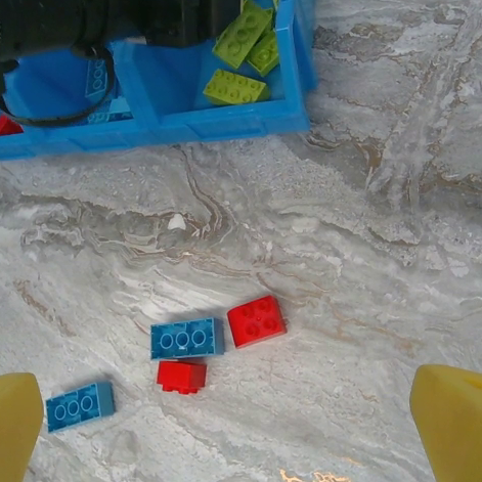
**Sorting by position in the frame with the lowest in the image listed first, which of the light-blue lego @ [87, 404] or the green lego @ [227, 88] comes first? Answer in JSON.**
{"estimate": "the light-blue lego"}

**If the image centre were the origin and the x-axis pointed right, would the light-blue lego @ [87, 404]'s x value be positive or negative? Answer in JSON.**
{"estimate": "negative"}

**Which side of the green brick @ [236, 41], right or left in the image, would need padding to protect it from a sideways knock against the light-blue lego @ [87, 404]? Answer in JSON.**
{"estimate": "left"}

